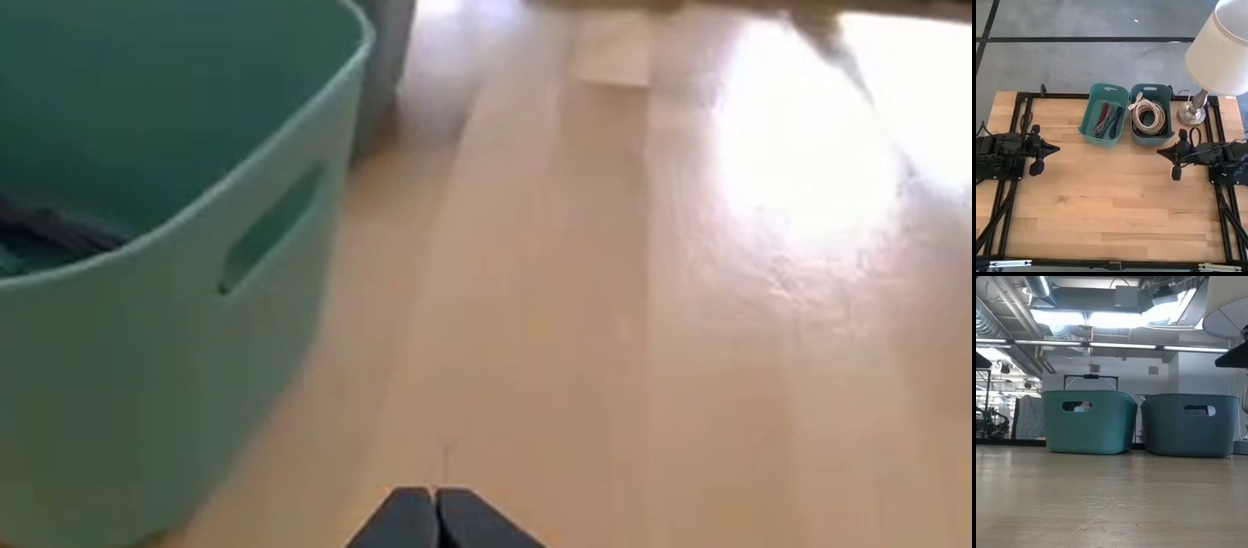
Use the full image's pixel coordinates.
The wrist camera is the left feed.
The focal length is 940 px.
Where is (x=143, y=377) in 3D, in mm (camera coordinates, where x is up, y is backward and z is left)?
(-26, -223, 85)

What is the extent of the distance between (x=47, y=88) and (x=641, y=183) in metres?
0.28

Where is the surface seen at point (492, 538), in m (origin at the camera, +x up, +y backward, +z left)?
(-0.025, -0.088, -0.001)

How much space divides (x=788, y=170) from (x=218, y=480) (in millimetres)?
342

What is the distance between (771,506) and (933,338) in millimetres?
129

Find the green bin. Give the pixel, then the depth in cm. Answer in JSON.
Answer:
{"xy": [67, 386], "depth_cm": 20.9}

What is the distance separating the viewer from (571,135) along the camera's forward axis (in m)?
0.52

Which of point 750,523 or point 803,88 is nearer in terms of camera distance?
point 750,523

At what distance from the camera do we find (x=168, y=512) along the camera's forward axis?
0.881 ft

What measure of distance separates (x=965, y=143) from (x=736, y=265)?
0.19m

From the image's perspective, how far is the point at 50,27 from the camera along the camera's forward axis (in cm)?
34.9

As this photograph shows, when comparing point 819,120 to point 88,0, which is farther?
point 819,120

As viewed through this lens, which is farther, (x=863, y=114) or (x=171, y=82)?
(x=863, y=114)

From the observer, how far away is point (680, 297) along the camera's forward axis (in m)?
0.41

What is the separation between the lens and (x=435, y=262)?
414 mm

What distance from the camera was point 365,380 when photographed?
0.35 meters

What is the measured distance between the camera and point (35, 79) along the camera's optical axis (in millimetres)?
362

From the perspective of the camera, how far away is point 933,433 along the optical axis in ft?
1.19
